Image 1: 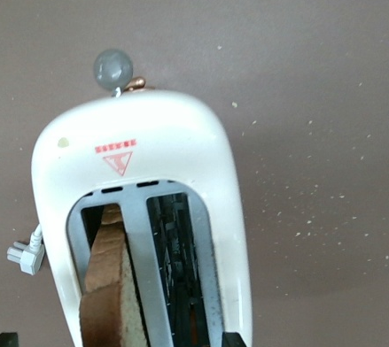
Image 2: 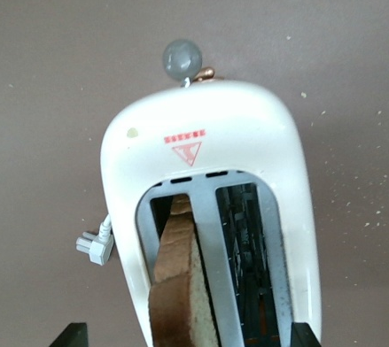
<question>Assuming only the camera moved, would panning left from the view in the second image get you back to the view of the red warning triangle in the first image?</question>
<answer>no</answer>
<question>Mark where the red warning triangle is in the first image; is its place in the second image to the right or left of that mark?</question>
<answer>right</answer>
